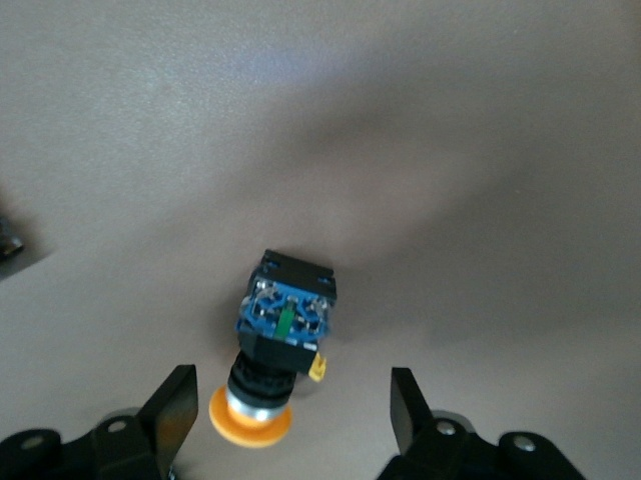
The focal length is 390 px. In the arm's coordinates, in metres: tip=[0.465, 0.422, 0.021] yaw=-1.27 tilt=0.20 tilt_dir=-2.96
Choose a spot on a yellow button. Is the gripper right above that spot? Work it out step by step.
Yellow button: pixel (281, 341)
Going straight down, the gripper lands at: (297, 382)
Offset right in the picture ≈ -0.004 m
Offset up in the picture ≈ 0.023 m
Picture right, in the arm's axes = (cos(yaw), sin(yaw)) = (cos(-1.27), sin(-1.27)) = (0.296, -0.955)
Picture up, in the arm's axes = (-sin(yaw), cos(yaw)) = (0.955, 0.296)
Move = offset right * picture right + offset up * picture up = -0.004 * (0.296, -0.955) + 0.023 * (0.955, 0.296) = (0.021, 0.011) m
Target = tip + move = (0.465, 0.422) + (0.021, 0.011) = (0.486, 0.433) m
Length of the move = sqrt(0.021^2 + 0.011^2) = 0.024 m
Lined up (within 0.02 m)? 0.024 >= 0.02, so no
